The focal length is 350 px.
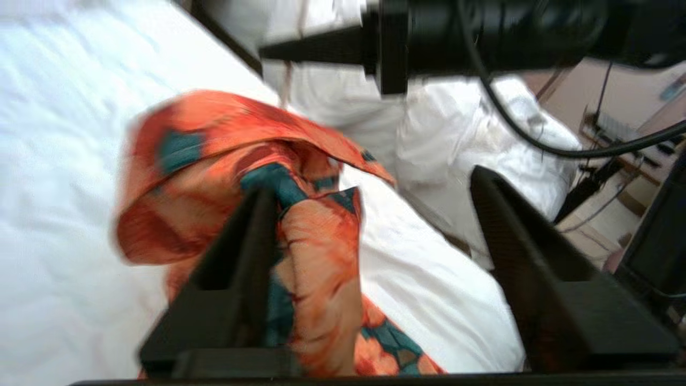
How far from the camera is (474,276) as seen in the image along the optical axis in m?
0.62

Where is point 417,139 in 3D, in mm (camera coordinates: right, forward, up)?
(233, 1105, 189)

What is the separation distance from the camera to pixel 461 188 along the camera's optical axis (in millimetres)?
1167

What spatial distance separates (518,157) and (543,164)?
144mm

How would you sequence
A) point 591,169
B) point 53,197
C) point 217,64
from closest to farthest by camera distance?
point 53,197, point 217,64, point 591,169

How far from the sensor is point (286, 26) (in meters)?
1.26

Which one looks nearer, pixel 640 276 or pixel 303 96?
pixel 640 276

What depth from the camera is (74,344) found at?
12.95 inches

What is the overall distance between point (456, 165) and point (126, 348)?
103.2 cm

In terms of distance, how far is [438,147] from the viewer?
3.641 feet

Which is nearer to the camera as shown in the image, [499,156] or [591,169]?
[499,156]

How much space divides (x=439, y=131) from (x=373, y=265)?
69.8cm

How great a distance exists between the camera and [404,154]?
112.8 centimetres

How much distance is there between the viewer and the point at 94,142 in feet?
1.70

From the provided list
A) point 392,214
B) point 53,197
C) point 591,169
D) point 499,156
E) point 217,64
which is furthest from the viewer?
point 591,169

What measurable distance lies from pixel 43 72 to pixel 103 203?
0.31 m

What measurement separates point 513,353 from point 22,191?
731 mm

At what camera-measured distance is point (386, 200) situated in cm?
68.0

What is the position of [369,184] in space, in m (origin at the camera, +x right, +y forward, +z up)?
(0.051, 0.696, 0.028)

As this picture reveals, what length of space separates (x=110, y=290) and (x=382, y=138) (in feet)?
3.23

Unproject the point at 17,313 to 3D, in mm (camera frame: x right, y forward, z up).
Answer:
(-318, 336, -112)

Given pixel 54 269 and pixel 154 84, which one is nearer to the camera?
pixel 54 269

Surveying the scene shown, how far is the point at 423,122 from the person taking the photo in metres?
1.10
